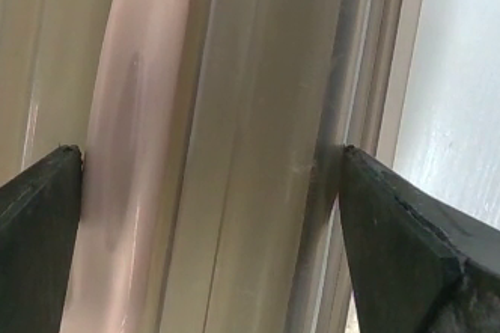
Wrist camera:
- How far left/right must the TCP travel to sit in line with the pink handle near 128,122, in cm?
- left by 1.8 centimetres
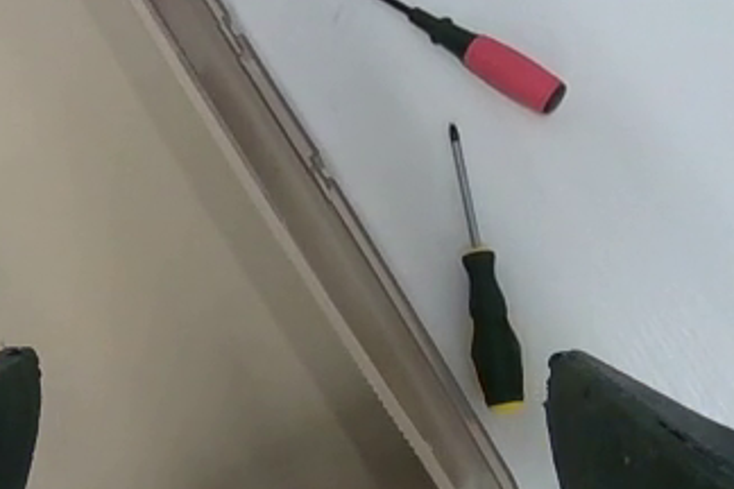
- How far left/right must the TCP travel to sit in line with the black-and-yellow screwdriver near 497,345, in cm?
- right by 10.0 centimetres
